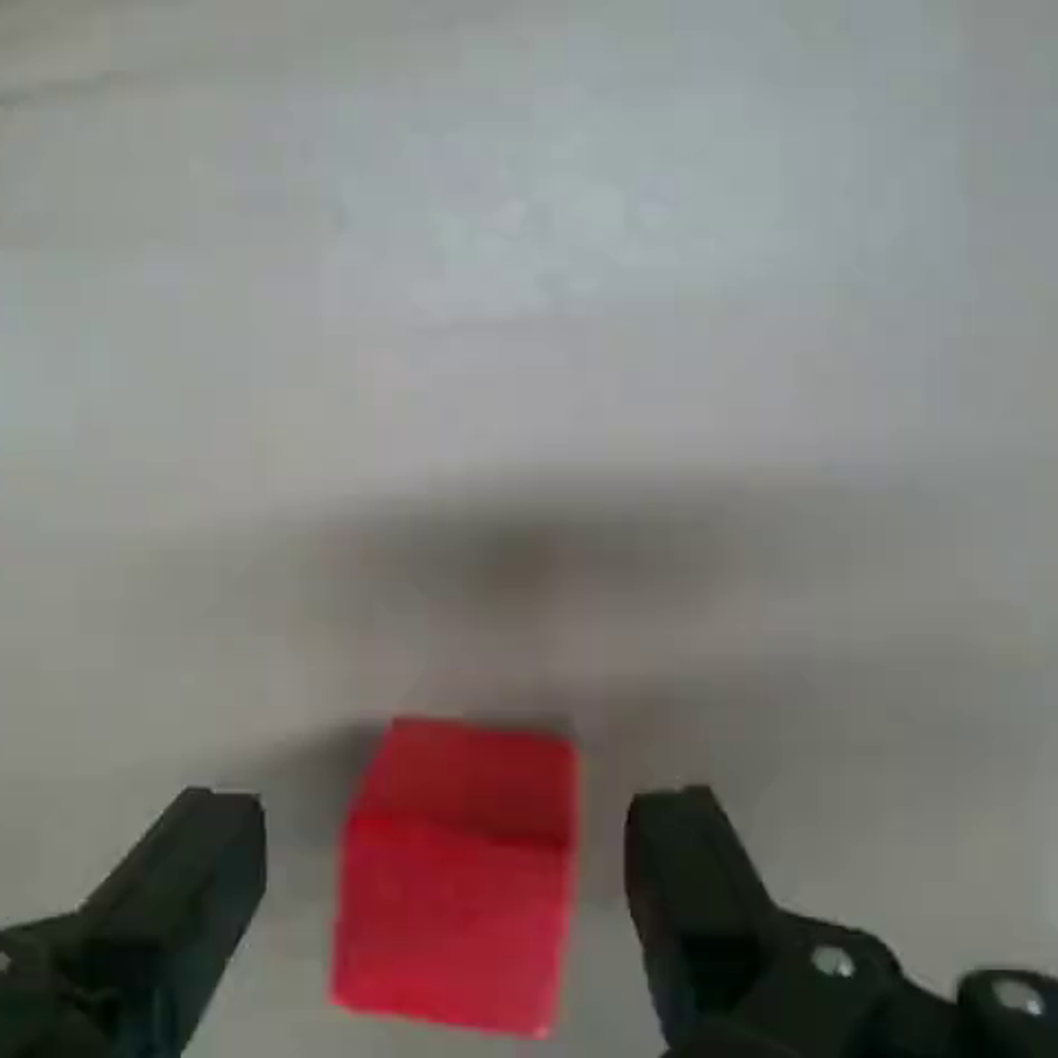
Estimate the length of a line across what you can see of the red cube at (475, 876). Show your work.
Physical size ~ 4.6 cm
Edge pixels: (340, 860), (574, 889)
Apparent size = sqrt((574 - 340)**2 + (889 - 860)**2) = 236 px
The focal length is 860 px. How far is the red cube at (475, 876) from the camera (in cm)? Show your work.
Distance = focal length * physical size / apparent size = 860 * 4.6 / 236 = 16.8 cm
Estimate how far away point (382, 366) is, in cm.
20.6
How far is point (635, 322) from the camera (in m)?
0.20
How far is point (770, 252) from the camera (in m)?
0.20
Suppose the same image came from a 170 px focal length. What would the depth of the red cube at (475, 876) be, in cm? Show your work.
Distance = focal length * physical size / apparent size = 170 * 4.6 / 236 = 3.3 cm
